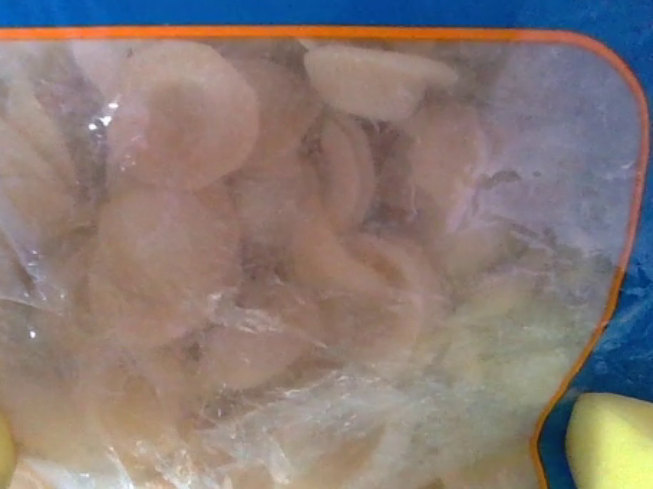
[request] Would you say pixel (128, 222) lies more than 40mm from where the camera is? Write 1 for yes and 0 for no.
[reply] 1
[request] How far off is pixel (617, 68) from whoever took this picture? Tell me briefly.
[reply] Pixel (617, 68) has a depth from the camera of 7.4cm.
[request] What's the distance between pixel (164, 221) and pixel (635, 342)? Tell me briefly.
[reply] The real-world distance between pixel (164, 221) and pixel (635, 342) is approximately 7.1cm.
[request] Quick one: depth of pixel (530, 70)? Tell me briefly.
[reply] Pixel (530, 70) appears at a camera distance of 7.4cm.
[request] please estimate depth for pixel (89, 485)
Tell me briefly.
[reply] From where the picture was taken, pixel (89, 485) is about 9.1cm away.
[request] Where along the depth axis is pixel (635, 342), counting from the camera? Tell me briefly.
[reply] The z-distance from the camera to pixel (635, 342) is 8.7cm.
